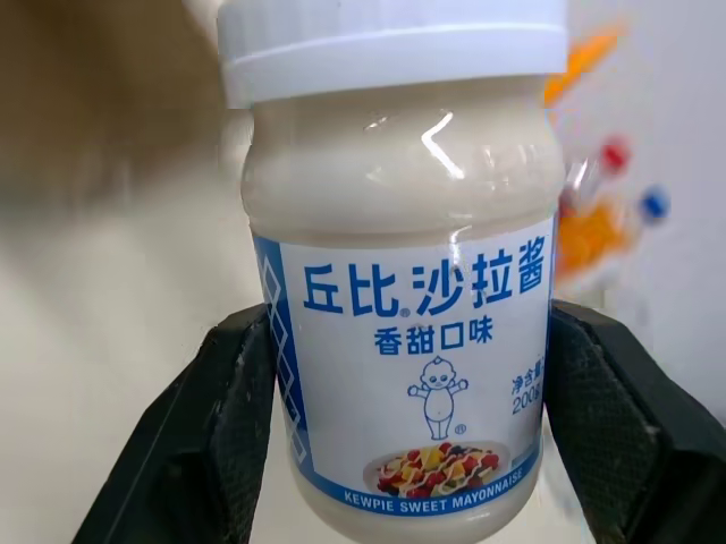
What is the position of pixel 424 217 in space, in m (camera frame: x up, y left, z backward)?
(0.008, -0.009, -0.064)

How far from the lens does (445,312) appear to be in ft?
0.226

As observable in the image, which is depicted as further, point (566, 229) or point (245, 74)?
point (566, 229)

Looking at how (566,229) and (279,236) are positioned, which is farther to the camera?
(566,229)

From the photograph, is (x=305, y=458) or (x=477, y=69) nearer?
(x=477, y=69)

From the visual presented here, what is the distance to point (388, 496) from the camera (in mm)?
81

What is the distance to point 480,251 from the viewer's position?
6.7cm

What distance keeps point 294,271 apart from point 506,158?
37mm

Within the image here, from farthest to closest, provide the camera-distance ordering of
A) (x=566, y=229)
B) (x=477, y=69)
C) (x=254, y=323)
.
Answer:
(x=566, y=229) → (x=254, y=323) → (x=477, y=69)

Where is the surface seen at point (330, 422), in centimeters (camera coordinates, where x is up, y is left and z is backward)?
(-2.7, 0.5, -8.0)

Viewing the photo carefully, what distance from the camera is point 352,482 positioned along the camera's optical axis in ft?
0.271

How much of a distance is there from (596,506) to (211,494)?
2.36 inches

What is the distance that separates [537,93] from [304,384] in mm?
63

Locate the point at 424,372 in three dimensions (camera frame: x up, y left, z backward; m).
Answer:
(-0.016, -0.011, -0.072)

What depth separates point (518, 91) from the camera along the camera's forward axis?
0.067 metres

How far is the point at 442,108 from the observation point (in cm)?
6.3

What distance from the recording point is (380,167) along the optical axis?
0.208 ft

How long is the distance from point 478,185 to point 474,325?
0.022 m

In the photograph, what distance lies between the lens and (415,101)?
0.062 metres

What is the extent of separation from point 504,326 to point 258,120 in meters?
0.053

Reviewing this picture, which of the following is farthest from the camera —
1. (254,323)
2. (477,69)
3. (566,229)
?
(566,229)

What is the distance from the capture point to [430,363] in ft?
0.235
